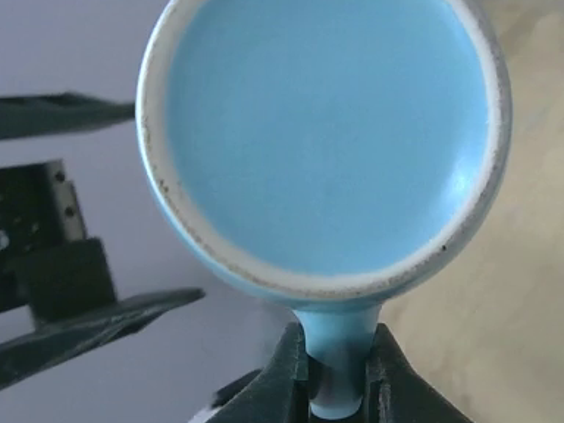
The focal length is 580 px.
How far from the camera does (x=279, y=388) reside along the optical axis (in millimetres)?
96

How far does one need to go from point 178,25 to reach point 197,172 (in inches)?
0.90

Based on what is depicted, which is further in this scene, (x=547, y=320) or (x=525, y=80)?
(x=525, y=80)

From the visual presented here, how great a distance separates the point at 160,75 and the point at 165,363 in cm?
76.5

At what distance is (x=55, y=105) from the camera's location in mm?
299

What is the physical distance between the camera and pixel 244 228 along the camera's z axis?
9.4cm

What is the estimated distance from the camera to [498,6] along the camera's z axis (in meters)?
0.468

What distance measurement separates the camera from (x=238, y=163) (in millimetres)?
94

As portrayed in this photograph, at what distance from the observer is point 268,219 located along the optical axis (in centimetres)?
9.4

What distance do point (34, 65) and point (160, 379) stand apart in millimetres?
432

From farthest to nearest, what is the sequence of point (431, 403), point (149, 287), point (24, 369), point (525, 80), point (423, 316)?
1. point (149, 287)
2. point (423, 316)
3. point (525, 80)
4. point (24, 369)
5. point (431, 403)

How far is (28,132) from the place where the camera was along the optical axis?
0.291 metres

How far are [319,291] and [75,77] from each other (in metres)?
0.617

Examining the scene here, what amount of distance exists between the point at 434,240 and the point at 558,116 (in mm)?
362

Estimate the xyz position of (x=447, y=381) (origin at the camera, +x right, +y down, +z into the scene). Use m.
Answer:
(0.144, 0.148, 0.481)

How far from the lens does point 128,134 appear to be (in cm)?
68.8

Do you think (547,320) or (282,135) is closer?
(282,135)

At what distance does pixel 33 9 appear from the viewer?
2.018 feet

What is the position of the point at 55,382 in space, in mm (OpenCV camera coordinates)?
(-290, 220, 751)

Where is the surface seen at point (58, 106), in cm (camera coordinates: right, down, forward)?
(-10.7, -5.0, 29.7)

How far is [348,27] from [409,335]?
0.474 metres

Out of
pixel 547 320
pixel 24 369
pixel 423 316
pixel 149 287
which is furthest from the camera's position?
pixel 149 287

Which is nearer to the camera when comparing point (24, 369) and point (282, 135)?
point (282, 135)
